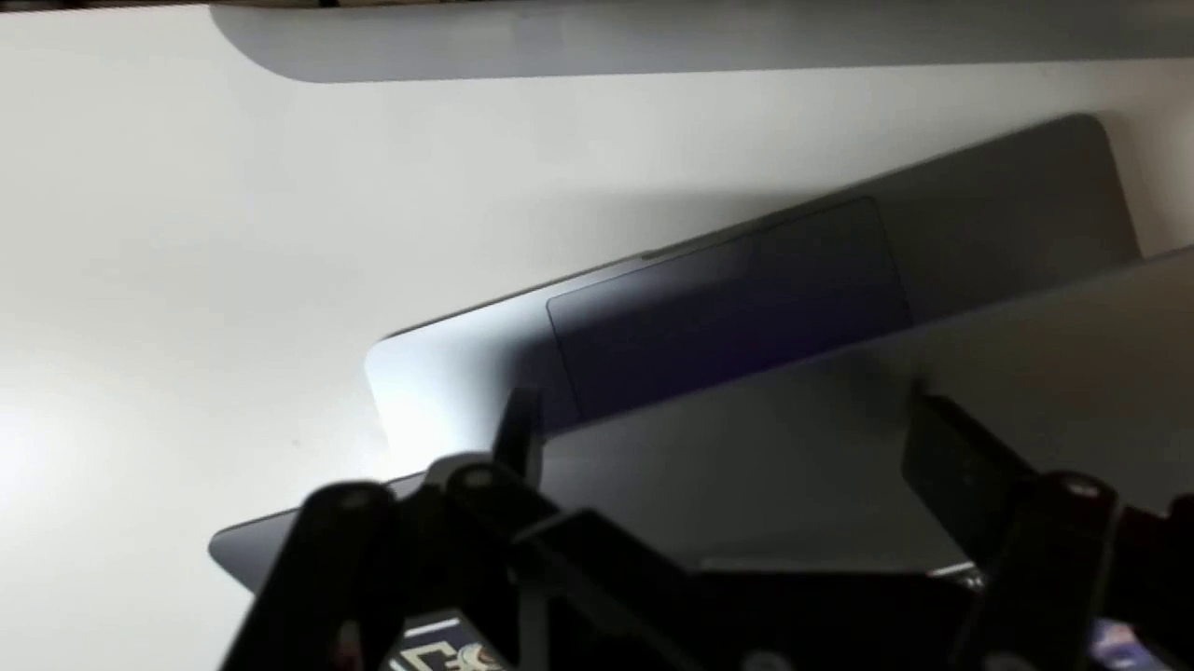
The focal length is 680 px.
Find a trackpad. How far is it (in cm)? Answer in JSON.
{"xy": [736, 308], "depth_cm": 28.0}
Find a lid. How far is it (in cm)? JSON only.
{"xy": [746, 485], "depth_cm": 17.6}
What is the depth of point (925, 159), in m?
0.269
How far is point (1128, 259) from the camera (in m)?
0.260
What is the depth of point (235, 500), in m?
0.317
